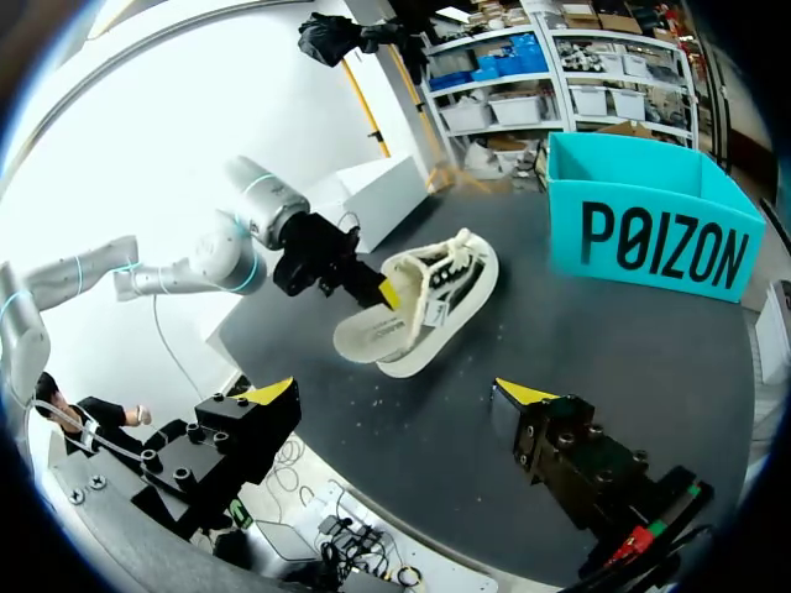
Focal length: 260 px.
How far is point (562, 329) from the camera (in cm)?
28.7
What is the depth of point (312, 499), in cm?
80.3
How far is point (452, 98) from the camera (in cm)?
206.1
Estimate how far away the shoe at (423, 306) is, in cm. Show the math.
Physical size ≈ 13.4 cm
Edges: (382, 268), (453, 335)
Apparent size = sqrt((453 - 382)^2 + (335 - 268)^2) = 98 px
Depth = focal length * physical size / apparent size = 260 * 13.4 / 98 = 35.6 cm
